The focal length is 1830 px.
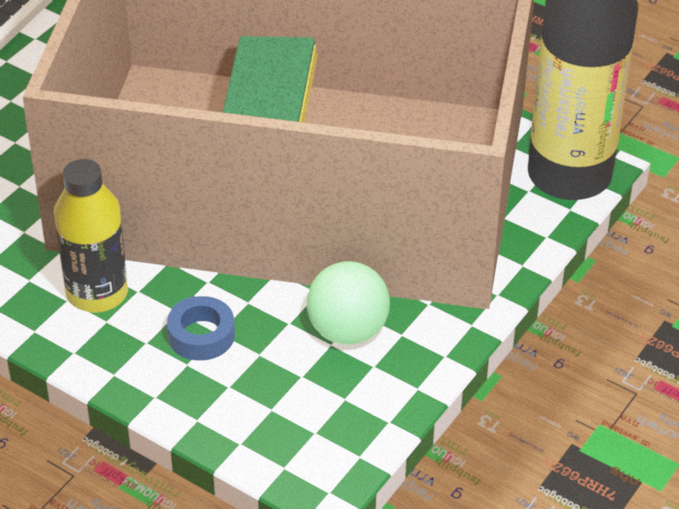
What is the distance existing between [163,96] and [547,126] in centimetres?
36.8

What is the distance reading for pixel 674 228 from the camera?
2.608 meters

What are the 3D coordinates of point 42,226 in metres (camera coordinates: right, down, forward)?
(-0.250, -0.023, 1.539)

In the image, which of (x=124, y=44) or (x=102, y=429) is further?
(x=124, y=44)

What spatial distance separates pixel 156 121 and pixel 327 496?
1.050 feet

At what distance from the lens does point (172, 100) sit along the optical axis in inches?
66.63

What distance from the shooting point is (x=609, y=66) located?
59.17 inches

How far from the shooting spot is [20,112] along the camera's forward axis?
1.684m

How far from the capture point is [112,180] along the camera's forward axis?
148.6 cm

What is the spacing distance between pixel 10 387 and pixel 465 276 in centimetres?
105.5

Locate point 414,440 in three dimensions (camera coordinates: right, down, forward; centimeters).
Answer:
(5.8, 14.3, 141.6)

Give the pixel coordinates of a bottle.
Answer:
[90,240]

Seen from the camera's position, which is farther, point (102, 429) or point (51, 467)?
point (51, 467)

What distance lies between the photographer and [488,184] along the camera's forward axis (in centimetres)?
141.6

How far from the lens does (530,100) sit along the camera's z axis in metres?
2.805

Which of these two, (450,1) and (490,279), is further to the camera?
(450,1)

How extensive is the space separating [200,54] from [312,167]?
1.025 feet

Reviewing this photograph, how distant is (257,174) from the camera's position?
1.452m
